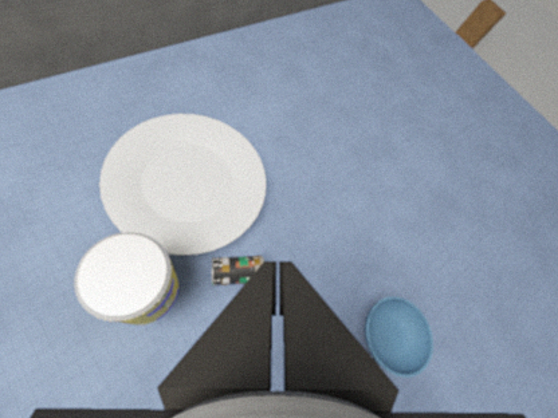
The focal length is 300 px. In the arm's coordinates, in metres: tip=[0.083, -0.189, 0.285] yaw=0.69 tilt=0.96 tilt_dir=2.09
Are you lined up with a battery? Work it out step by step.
Battery: pixel (234, 269)
Going straight down, the gripper lands at: (229, 309)
Gap right in the picture: about 0.000 m
Gap up in the picture: about 0.040 m
Picture right, in the arm's axes = (cos(yaw), sin(yaw)) = (cos(0.69), sin(0.69)) = (0.771, 0.637)
Picture up, in the arm's axes = (-sin(yaw), cos(yaw)) = (-0.637, 0.771)
Move = gap right * picture right + gap up * picture up = 0.000 * (0.771, 0.637) + 0.040 * (-0.637, 0.771) = (-0.025, 0.031) m
New position = tip + move = (0.083, -0.189) + (-0.025, 0.031) = (0.058, -0.158) m
Distance to move = sqrt((-0.025)^2 + 0.031^2) = 0.040 m
Lined up (within 0.02 m)? 0.040 >= 0.02, so no
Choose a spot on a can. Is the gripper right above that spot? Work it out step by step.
Can: pixel (126, 279)
Going straight down, the gripper lands at: (229, 309)
Gap right in the picture: about -0.095 m
Gap up in the picture: about 0.012 m
Picture right, in the arm's axes = (cos(yaw), sin(yaw)) = (cos(0.69), sin(0.69)) = (0.771, 0.637)
Picture up, in the arm's axes = (-sin(yaw), cos(yaw)) = (-0.637, 0.771)
Move = gap right * picture right + gap up * picture up = -0.095 * (0.771, 0.637) + 0.012 * (-0.637, 0.771) = (-0.081, -0.051) m
New position = tip + move = (0.083, -0.189) + (-0.081, -0.051) = (0.002, -0.240) m
Distance to move = sqrt((-0.081)^2 + (-0.051)^2) = 0.096 m
Lined up (within 0.02 m)? 0.096 >= 0.02, so no
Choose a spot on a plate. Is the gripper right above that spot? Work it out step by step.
Plate: pixel (183, 182)
Going straight down, the gripper lands at: (229, 309)
Gap right in the picture: about -0.075 m
Gap up in the picture: about 0.160 m
Picture right, in the arm's axes = (cos(yaw), sin(yaw)) = (cos(0.69), sin(0.69)) = (0.771, 0.637)
Picture up, in the arm's axes = (-sin(yaw), cos(yaw)) = (-0.637, 0.771)
Move = gap right * picture right + gap up * picture up = -0.075 * (0.771, 0.637) + 0.160 * (-0.637, 0.771) = (-0.160, 0.076) m
New position = tip + move = (0.083, -0.189) + (-0.160, 0.076) = (-0.077, -0.113) m
Distance to move = sqrt((-0.160)^2 + 0.076^2) = 0.177 m
Lined up (within 0.02 m)? 0.177 >= 0.02, so no
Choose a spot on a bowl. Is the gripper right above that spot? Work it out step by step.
Bowl: pixel (399, 336)
Going straight down, the gripper lands at: (229, 309)
Gap right in the picture: about 0.222 m
Gap up in the picture: about -0.029 m
Picture right, in the arm's axes = (cos(yaw), sin(yaw)) = (cos(0.69), sin(0.69)) = (0.771, 0.637)
Picture up, in the arm's axes = (-sin(yaw), cos(yaw)) = (-0.637, 0.771)
Move = gap right * picture right + gap up * picture up = 0.222 * (0.771, 0.637) + (-0.029) * (-0.637, 0.771) = (0.190, 0.119) m
New position = tip + move = (0.083, -0.189) + (0.190, 0.119) = (0.273, -0.070) m
Distance to move = sqrt(0.190^2 + 0.119^2) = 0.224 m
Lined up (within 0.02 m)? 0.224 >= 0.02, so no
